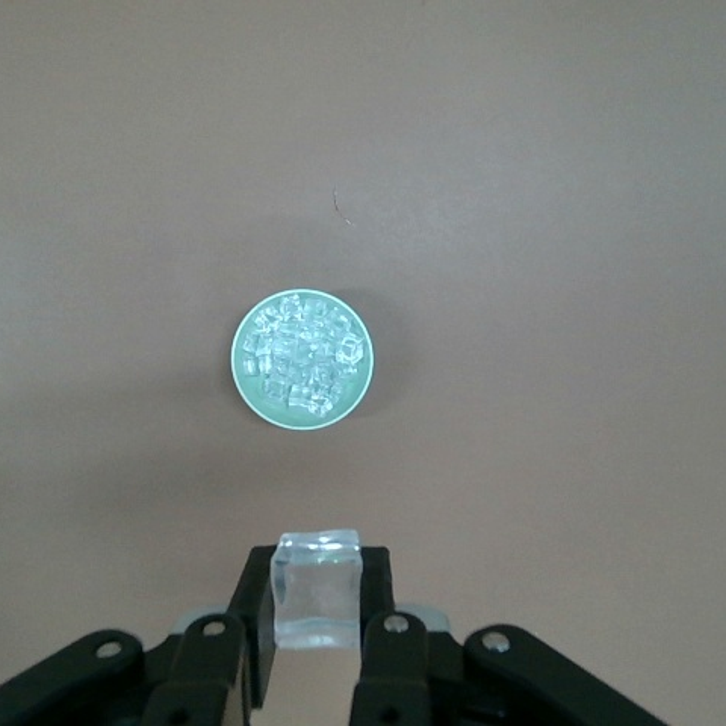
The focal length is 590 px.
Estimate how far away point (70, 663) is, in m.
0.10
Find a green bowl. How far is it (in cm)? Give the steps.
Location: (241, 363)
Opposite edges: (230, 359), (374, 359)
Size in pixels = 374 - 230 = 144 px
True size ≈ 13.7 cm
Distance = focal length · true size / size in pixels = 590 · 13.7 / 144 = 56.1 cm
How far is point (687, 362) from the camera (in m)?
0.62
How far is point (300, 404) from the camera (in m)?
0.58
